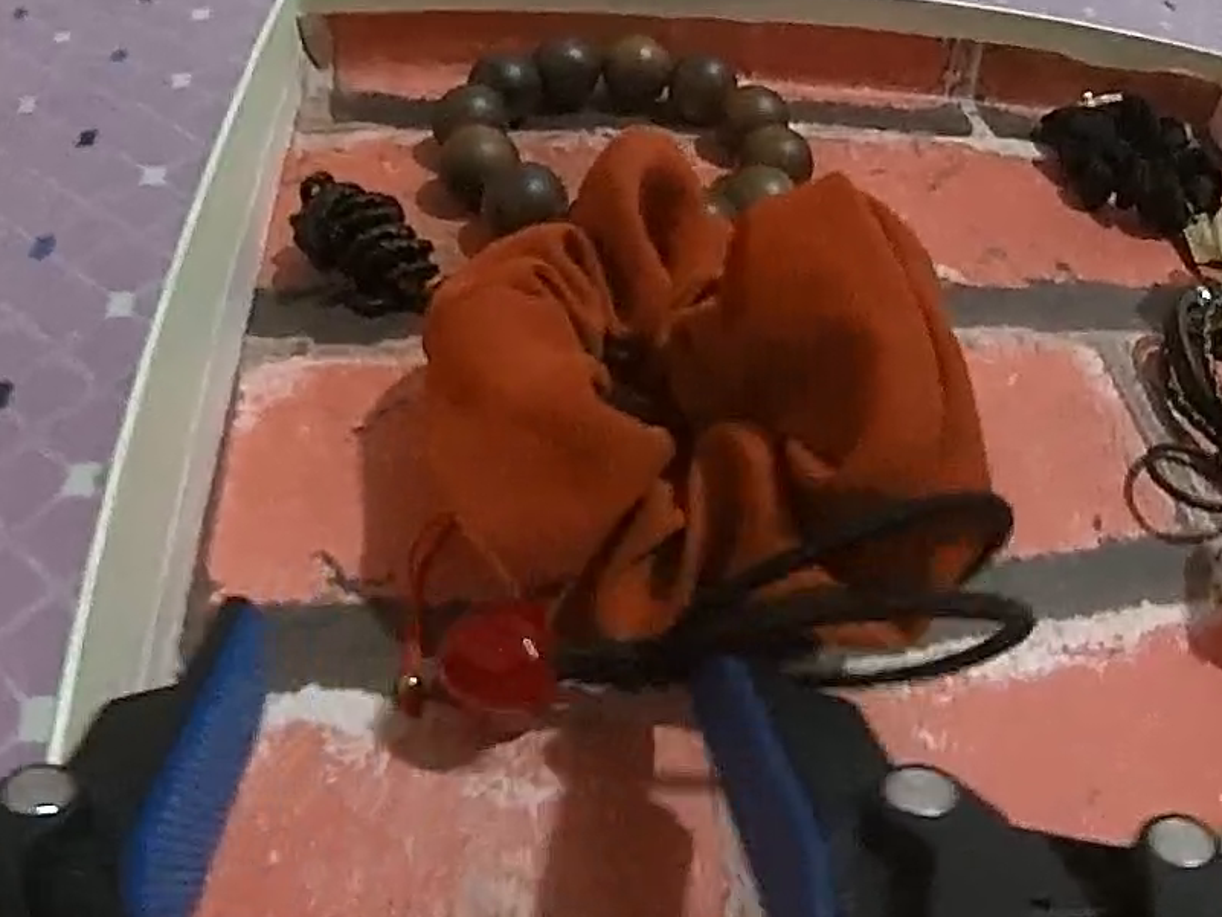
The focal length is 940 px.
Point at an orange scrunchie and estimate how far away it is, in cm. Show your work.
Pixel: (662, 389)
Edge pixels: (431, 474), (927, 258)
Span in the image = √((927 - 431)² + (474 - 258)²) = 541 px
Real span ≈ 7.6 cm
Distance from the camera = focal length × real span / span in the image = 940 × 7.6 / 541 = 13.2 cm
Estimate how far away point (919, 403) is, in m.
0.103
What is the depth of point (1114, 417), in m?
0.178
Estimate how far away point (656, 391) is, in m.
0.134
